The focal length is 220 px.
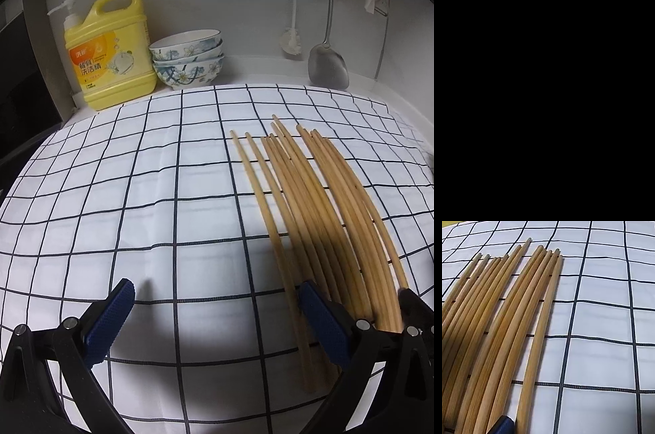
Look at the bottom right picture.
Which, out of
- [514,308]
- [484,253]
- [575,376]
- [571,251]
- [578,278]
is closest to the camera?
[575,376]

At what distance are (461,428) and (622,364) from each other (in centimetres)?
11.1

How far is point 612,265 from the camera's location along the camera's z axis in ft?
0.710

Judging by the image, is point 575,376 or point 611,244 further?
point 611,244

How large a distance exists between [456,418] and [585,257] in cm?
19.8

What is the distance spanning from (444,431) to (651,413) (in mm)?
128

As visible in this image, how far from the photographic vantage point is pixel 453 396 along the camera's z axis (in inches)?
5.00

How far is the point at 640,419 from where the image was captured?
0.108 m

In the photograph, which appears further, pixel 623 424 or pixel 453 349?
pixel 453 349

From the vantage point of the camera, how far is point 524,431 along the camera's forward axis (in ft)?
0.362

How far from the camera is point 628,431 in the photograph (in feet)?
0.341

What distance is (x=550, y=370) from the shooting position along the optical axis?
13.8 cm

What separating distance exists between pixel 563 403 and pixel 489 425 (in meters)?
0.046

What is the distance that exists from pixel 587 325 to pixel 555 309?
0.104 feet

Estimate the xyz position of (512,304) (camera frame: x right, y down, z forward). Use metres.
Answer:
(-0.031, -0.020, 0.182)

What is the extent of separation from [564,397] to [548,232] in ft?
0.778

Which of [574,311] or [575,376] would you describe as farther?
[574,311]

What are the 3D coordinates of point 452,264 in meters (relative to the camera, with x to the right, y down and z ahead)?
(-0.129, -0.086, 0.261)

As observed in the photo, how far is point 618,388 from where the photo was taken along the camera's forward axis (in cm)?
12.3

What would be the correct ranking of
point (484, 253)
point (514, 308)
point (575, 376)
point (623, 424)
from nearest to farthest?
point (623, 424) → point (575, 376) → point (514, 308) → point (484, 253)

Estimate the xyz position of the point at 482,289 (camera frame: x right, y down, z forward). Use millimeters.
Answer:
(-64, -38, 204)

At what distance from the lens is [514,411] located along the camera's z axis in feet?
0.397

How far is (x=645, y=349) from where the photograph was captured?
0.142m
